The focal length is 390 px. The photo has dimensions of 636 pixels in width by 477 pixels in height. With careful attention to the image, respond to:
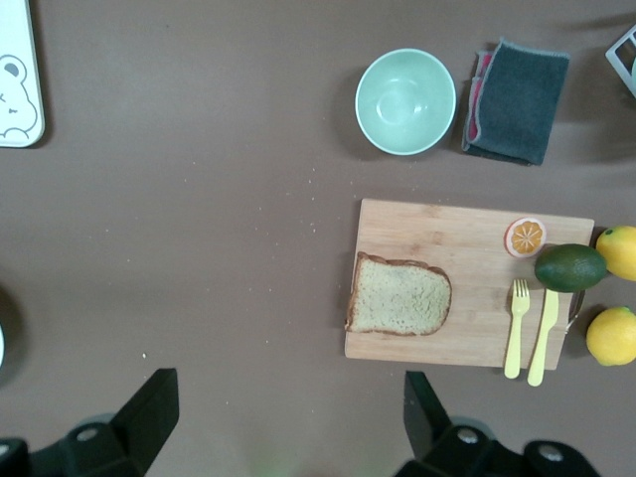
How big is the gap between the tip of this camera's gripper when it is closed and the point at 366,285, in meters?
0.375

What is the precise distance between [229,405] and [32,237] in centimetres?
37.9

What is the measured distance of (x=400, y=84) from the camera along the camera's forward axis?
1.580 feet

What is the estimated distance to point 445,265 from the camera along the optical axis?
54.4 centimetres

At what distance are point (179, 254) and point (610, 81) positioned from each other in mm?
626

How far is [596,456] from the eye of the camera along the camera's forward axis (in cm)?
63.9

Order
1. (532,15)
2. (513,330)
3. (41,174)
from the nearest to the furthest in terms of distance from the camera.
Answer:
(532,15) → (41,174) → (513,330)

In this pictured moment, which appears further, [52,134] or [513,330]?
[513,330]

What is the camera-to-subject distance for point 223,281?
0.556 m

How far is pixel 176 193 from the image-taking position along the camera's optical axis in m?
0.525

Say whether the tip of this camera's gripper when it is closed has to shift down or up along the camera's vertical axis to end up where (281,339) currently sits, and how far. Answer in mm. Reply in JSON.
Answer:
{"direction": "down", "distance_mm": 90}

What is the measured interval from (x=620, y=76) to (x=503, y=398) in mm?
491

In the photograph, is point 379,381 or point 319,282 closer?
point 319,282

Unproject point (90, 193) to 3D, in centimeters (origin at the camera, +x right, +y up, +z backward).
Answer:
(-31.4, 6.4, -52.3)

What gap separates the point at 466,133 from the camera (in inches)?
19.27

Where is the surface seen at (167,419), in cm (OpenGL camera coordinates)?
(-5.6, -6.6, -14.0)

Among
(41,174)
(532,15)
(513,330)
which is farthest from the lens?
(513,330)

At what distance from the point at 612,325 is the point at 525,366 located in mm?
132

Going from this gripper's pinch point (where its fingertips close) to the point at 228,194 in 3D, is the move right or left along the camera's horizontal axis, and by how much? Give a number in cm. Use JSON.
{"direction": "left", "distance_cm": 11.6}

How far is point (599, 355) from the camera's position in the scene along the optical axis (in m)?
0.551

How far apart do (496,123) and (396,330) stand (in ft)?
1.023

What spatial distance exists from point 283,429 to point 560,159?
57.7 cm

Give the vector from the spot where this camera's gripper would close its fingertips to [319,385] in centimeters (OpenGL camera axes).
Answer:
(0.9, -16.6, -43.4)

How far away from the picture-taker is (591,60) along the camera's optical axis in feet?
1.621

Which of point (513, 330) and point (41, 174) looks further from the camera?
point (513, 330)

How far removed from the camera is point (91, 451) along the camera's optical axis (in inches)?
3.86

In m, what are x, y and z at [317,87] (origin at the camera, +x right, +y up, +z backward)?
(-0.004, 0.197, -0.496)
